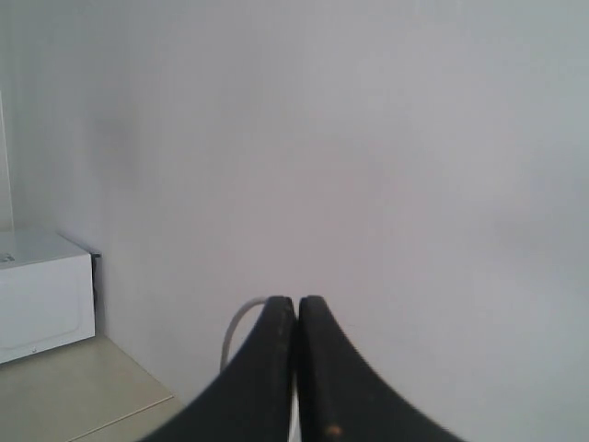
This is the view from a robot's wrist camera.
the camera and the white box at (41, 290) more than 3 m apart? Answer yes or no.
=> No.
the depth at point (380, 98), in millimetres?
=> Close to 540 mm.
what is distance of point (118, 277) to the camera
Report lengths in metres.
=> 1.199 m.
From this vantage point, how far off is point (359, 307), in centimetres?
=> I'd say 60.5 cm.
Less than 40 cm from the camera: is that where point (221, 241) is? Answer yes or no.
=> No.
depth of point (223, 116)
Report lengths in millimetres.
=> 775 mm or so.
